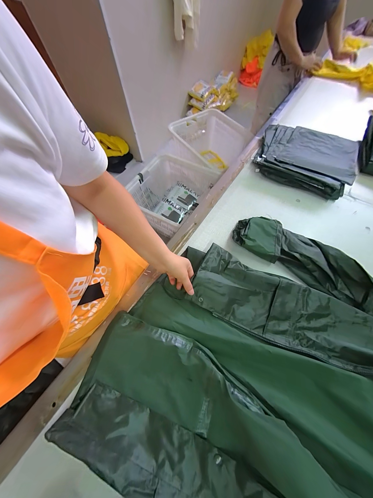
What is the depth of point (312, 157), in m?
0.652
